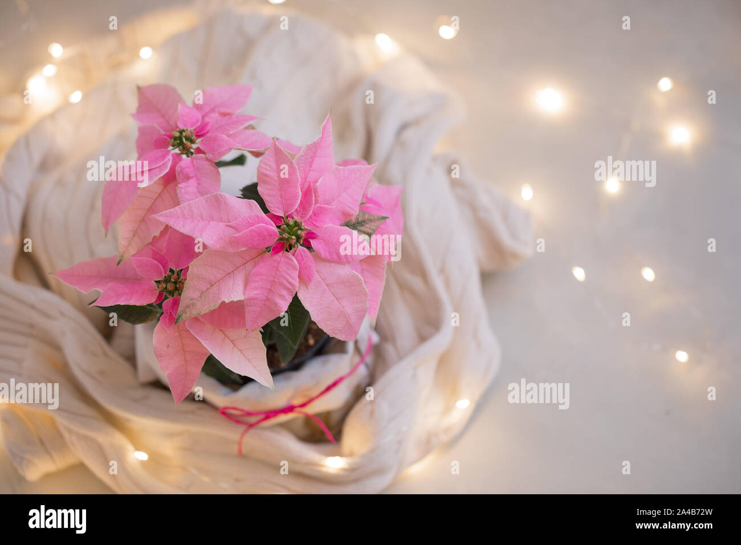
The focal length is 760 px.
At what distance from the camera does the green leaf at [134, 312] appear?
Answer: About 46.3 centimetres from the camera.
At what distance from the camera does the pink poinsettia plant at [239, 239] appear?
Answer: About 39.4 centimetres from the camera.
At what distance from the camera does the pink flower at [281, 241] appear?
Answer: About 40.9 centimetres from the camera.
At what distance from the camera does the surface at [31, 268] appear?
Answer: About 68.5 centimetres from the camera.
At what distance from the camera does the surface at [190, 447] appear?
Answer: About 65.3 centimetres from the camera.
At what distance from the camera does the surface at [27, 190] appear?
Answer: About 68.3 centimetres from the camera.
